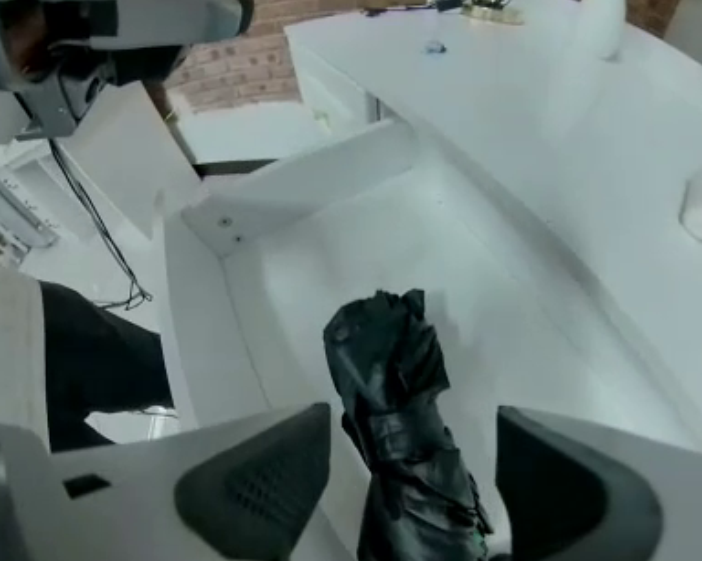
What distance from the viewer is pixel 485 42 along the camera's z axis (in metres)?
0.312

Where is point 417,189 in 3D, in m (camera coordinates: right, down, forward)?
(0.084, -0.121, 0.342)

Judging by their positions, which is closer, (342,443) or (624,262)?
(624,262)

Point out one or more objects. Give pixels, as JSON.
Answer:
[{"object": "umbrella", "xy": [393, 415]}]

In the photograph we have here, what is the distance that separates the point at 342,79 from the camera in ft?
1.046

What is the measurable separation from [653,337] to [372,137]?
0.325 metres

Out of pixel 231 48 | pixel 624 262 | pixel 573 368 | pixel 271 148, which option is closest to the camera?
pixel 624 262

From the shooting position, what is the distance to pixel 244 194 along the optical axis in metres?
0.299

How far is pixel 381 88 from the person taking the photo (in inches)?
9.81

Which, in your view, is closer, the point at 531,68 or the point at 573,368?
the point at 573,368

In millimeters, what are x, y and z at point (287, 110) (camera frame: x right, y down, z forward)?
(-313, -760, 1156)

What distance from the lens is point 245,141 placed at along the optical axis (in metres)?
1.251

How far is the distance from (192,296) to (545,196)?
29.8 cm

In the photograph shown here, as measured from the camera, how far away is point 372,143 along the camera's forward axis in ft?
1.019

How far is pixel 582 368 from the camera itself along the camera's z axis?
199mm

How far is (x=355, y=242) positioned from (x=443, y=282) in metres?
0.112

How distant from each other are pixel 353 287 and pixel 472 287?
126 mm

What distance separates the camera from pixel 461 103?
21.4cm
